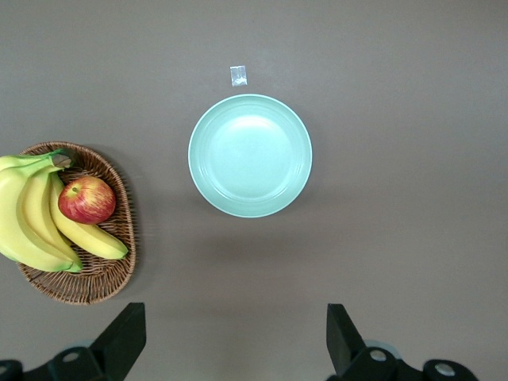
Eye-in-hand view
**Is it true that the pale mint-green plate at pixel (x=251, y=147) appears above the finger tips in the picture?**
yep

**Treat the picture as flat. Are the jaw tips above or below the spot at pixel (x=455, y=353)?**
above

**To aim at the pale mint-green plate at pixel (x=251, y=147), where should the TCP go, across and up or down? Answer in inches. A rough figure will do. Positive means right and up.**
(0, 4)

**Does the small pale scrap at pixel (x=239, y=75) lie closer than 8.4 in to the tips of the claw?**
nope

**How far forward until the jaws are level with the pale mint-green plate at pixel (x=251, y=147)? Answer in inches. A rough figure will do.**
14

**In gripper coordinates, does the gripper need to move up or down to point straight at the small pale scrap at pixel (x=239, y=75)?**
up

